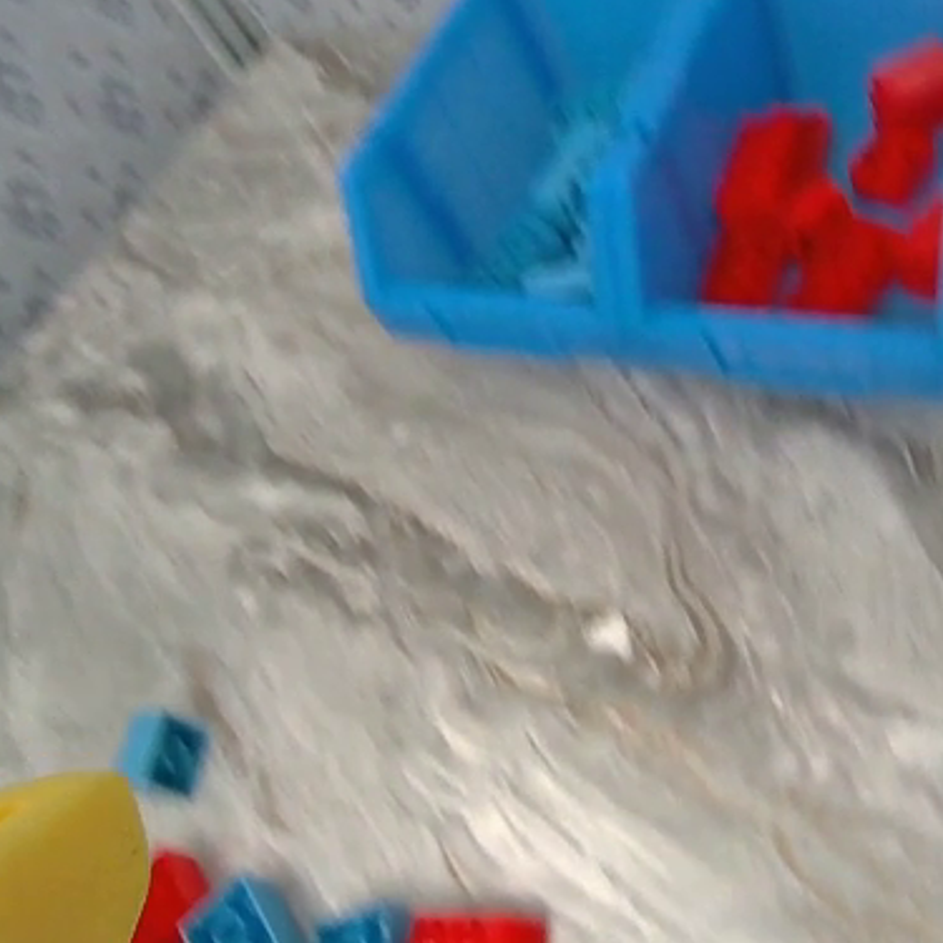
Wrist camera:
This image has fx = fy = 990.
Query: The gripper should line up with the blue brick @ (245, 939); which way should it move sideways?
Result: left
Query: Would the fingertips move past the blue brick @ (245, 939) with the gripper advancing 85 mm?
Result: No.
Query: If you use the blue brick @ (245, 939) as a reference, is the bright blue plastic bin @ (680, 21) on the left or the right in the photo?
Result: right
Query: Considering only the image's vertical axis, to reach the bright blue plastic bin @ (680, 21), which way does the blue brick @ (245, 939) need to move?
Result: up
